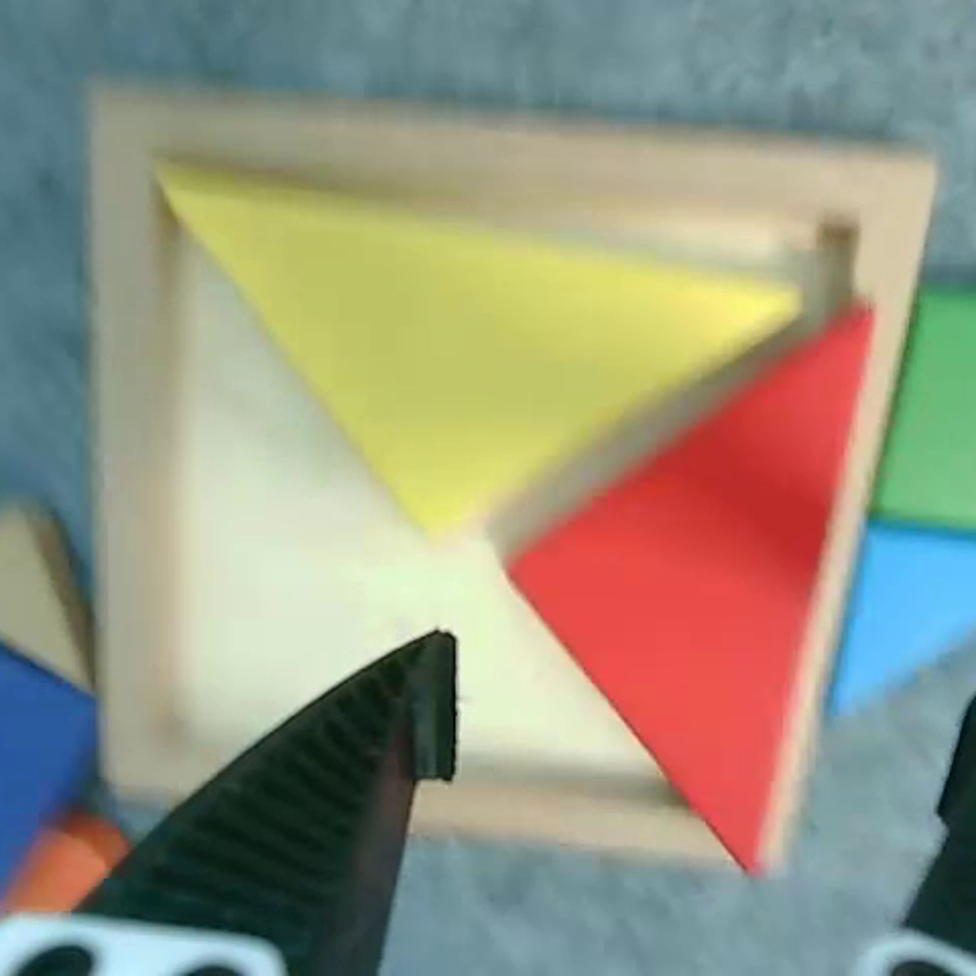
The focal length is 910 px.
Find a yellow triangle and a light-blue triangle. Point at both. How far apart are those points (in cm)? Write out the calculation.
Yellow triangle: at (454, 346), depth: about 13.9 cm
Light-blue triangle: at (934, 598), depth: about 14.4 cm
Offset in the image plane: about 8.4 cm
Depth offset = 14.4 - 13.9 = 0.5 cm
Distance = sqrt(offset in the image plane^2 + depth offset^2) = sqrt(8.4^2 + 0.5^2) = 8.4 cm
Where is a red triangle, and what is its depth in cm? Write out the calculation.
Pixel: (720, 590)
Opposite edges: (546, 535), (811, 590)
Size in pixels = sqrt((811 - 546)^2 + (590 - 535)^2) = 271 px
Real size: about 4.2 cm
Depth = focal length * real size / size in pixels = 910 * 4.2 / 271 = 14.1 cm
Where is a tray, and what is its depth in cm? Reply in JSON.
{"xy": [129, 407], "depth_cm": 14.6}
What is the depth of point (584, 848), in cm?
17.3
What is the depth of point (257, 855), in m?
0.084
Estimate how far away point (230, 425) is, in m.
0.152
